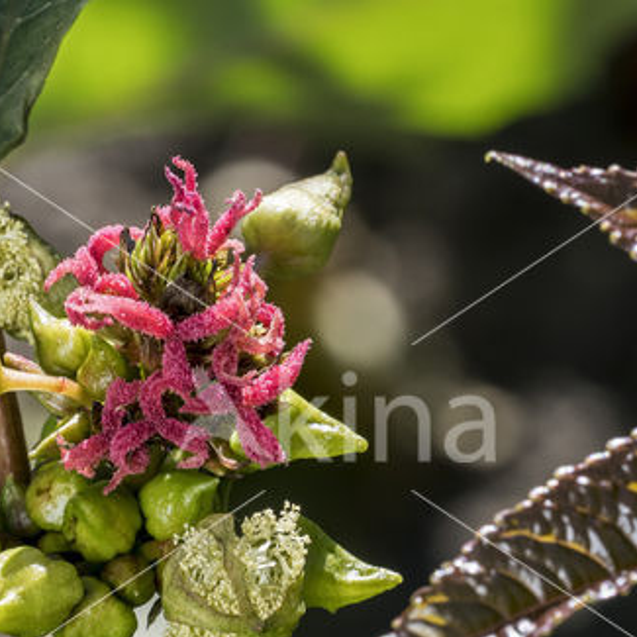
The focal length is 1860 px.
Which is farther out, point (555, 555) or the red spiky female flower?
The red spiky female flower lies farther out.
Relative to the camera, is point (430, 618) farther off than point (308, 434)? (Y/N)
N
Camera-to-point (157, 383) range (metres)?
Close to 0.173 m.
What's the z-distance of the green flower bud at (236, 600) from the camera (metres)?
It's about 0.175 m away.
